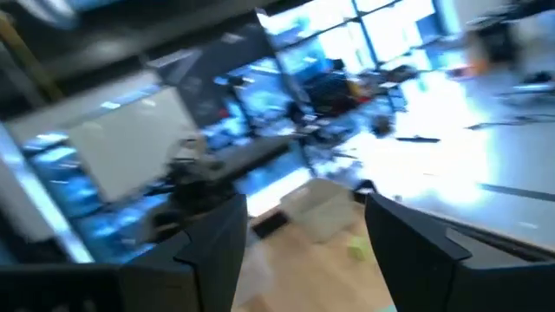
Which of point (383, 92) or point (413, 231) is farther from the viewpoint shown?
point (383, 92)

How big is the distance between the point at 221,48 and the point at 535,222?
3048 millimetres

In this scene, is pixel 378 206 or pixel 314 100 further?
pixel 314 100

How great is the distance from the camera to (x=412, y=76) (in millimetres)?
3608

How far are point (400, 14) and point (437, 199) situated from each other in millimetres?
2536

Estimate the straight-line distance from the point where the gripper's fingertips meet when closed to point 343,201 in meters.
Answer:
0.555

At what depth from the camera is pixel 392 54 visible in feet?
11.558

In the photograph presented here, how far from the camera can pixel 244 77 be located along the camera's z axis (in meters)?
3.211

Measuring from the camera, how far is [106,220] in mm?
3088

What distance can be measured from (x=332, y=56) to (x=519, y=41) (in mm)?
2012

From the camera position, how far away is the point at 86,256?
3.077 metres

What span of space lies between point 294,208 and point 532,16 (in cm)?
358.7

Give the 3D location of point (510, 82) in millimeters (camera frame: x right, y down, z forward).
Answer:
(2615, -856, 3194)

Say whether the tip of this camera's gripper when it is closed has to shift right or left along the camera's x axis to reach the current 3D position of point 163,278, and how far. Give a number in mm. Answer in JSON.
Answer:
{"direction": "left", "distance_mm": 31}

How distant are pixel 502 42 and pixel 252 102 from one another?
2.922 meters

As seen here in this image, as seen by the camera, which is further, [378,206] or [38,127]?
[38,127]

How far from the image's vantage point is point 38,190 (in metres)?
2.938

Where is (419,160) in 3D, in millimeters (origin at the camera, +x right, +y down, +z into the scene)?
(1355, 36, 2779)

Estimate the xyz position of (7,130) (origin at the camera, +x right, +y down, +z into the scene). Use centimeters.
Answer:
(-281.9, -27.3, 284.3)

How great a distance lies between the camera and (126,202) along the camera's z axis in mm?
3090

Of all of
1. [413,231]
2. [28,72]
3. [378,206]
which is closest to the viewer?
[413,231]

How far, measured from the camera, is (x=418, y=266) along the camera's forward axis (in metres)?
0.071

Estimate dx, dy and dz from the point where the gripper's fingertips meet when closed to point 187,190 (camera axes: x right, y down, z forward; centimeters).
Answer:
(-21.7, 5.4, 50.1)

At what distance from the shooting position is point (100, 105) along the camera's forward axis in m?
2.953

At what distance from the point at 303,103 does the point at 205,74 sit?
1172mm

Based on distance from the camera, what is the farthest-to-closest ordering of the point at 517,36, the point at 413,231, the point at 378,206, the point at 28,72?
the point at 517,36 > the point at 28,72 > the point at 378,206 > the point at 413,231

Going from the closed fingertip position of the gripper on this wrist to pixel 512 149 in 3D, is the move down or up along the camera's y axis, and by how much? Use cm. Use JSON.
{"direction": "up", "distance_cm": 8.0}
